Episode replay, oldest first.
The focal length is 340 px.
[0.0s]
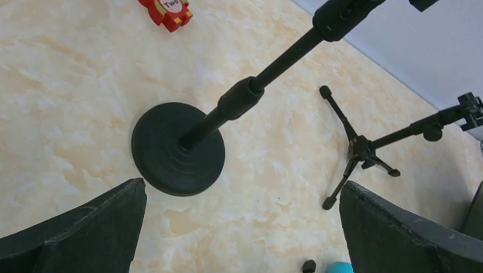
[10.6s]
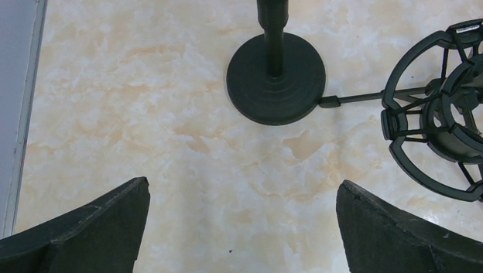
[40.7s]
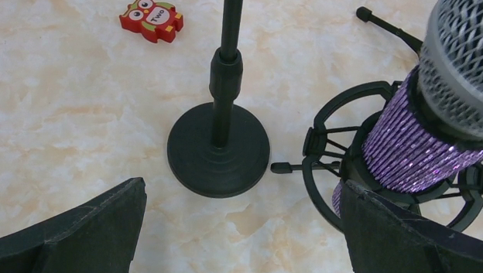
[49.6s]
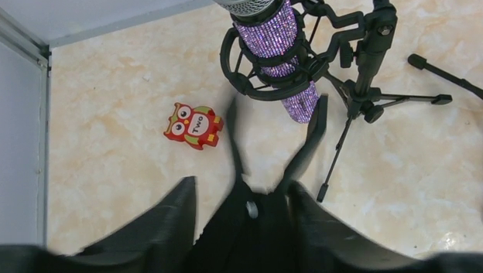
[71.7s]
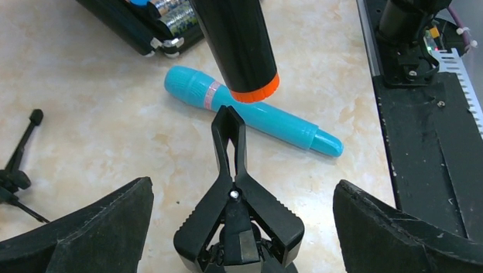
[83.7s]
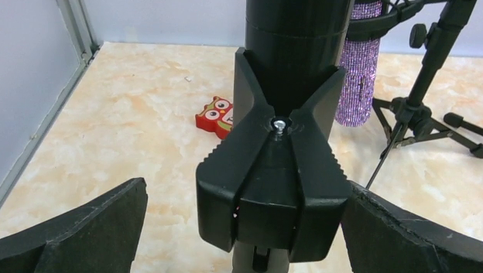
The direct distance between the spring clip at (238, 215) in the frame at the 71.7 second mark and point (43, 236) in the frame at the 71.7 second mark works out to 7.3 centimeters.
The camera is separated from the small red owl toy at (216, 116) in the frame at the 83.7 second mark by 41.3 centimeters.
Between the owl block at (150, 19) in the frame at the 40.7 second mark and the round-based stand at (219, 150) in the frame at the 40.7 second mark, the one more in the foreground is the round-based stand.
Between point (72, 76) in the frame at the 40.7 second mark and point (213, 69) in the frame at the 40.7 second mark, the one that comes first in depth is point (213, 69) in the frame at the 40.7 second mark.
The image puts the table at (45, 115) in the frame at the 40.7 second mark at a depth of 36.6 centimeters.
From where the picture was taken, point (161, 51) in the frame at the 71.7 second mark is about 47.9 centimeters away.
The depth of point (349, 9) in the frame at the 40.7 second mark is 49.5 centimeters.
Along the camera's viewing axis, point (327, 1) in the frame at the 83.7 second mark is 10.1 centimeters out.
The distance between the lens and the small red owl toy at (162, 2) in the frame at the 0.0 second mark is 42.9 centimeters.
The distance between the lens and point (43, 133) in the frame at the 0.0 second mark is 31.1 centimeters.
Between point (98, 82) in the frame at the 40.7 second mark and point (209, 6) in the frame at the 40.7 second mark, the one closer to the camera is point (98, 82) in the frame at the 40.7 second mark.
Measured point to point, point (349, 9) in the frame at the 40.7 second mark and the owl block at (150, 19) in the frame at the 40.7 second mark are 28.6 centimeters apart.
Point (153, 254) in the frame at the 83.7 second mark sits 30.4 centimeters from the camera.
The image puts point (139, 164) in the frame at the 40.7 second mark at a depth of 35.0 centimeters.
